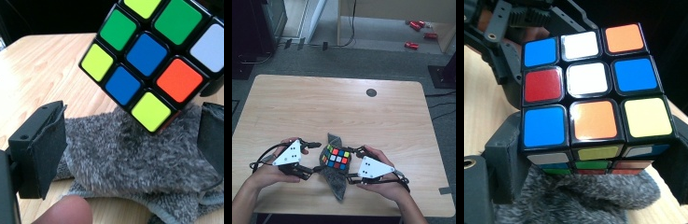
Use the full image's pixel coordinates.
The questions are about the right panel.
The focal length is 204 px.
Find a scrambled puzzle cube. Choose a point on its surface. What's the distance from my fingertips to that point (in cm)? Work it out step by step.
Where the fingertips would meet: pixel (589, 123), depth ≈ 11.2 cm
Scrambled puzzle cube: pixel (593, 88), depth ≈ 8.2 cm
Forward = object depth − fingertip depth = 8.2 − 11.2 = -3.0 cm
Right of the fingertips ≈ -0.1 cm
Down from the fingertips ≈ -1.6 cm
Straight-line distance = √(forward² + right² + down²) = √((-3.0)² + (-0.1)² + (-1.6)²) = 3.4 cm
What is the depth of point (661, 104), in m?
0.08
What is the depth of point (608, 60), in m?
0.09
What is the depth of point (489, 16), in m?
0.17
